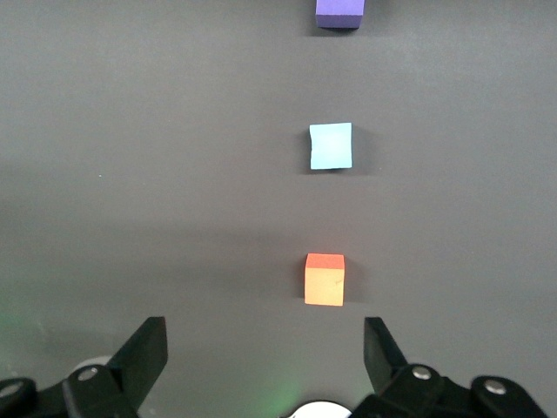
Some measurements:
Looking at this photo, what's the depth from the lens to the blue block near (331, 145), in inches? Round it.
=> That's 19 inches.
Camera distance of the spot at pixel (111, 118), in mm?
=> Around 575 millimeters.
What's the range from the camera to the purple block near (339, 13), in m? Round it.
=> Around 0.43 meters.
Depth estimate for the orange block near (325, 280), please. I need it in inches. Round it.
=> Roughly 21 inches from the viewpoint.
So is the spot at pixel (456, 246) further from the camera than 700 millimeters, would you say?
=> no
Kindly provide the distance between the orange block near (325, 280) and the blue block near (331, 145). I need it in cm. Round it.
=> The distance is about 21 centimeters.
